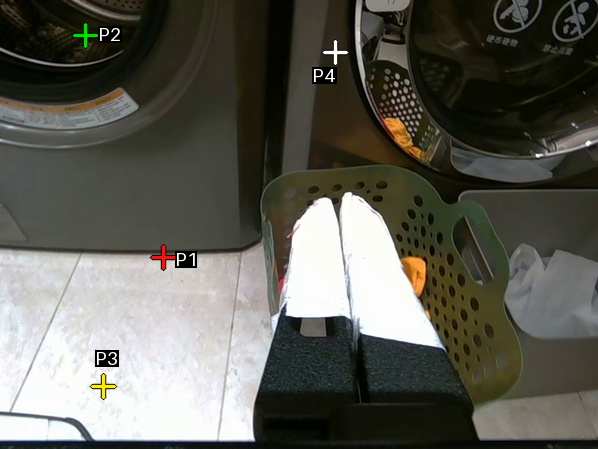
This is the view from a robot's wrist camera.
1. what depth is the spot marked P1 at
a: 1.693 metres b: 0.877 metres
b
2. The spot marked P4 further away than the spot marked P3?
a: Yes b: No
b
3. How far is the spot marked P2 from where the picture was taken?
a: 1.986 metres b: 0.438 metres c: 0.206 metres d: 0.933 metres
d
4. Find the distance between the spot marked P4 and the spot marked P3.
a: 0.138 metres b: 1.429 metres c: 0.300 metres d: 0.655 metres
d
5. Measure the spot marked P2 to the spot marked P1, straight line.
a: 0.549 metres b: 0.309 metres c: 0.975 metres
a
